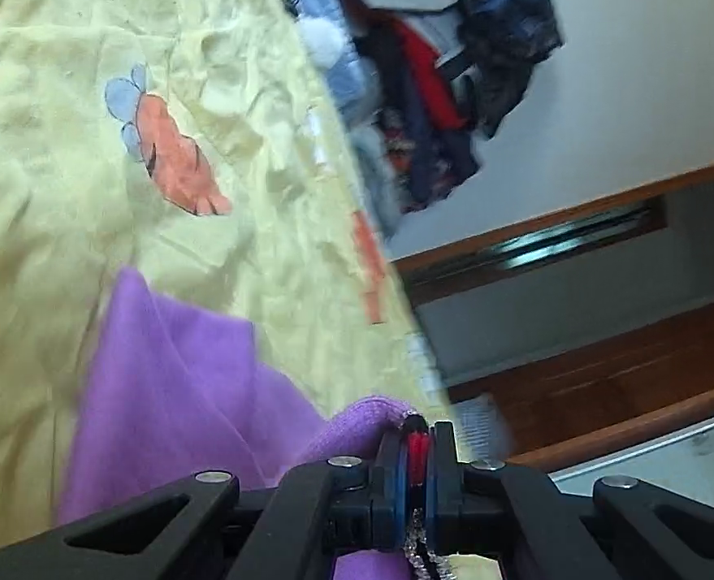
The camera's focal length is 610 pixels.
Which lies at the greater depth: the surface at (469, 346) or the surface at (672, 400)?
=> the surface at (469, 346)
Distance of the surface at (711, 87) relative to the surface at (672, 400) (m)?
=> approx. 1.39 m
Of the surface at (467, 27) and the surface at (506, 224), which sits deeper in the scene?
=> the surface at (506, 224)
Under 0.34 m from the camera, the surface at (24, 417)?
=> yes
